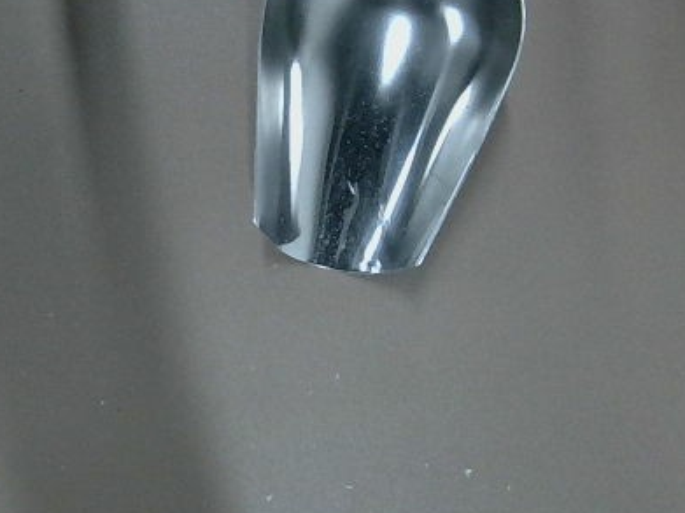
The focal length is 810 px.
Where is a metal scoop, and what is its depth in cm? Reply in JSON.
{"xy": [391, 34], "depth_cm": 30.8}
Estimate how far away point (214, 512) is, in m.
0.35
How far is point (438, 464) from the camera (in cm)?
34.4
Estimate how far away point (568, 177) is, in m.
0.34
